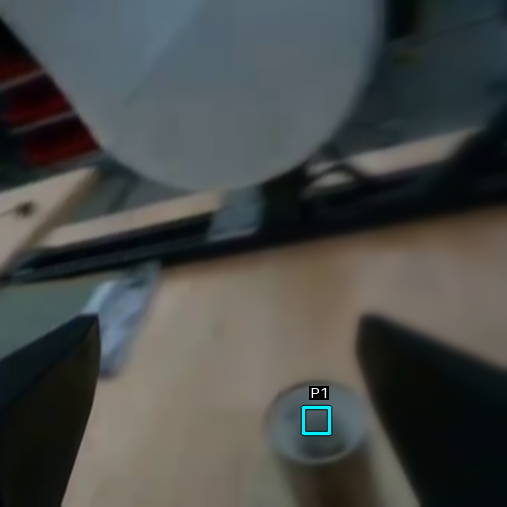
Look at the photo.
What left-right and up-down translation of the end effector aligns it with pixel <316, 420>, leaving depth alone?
You'd go 4.2 centimetres to the right and 7.5 centimetres down.

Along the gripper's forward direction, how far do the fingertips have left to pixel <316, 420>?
Approximately 6.0 centimetres.

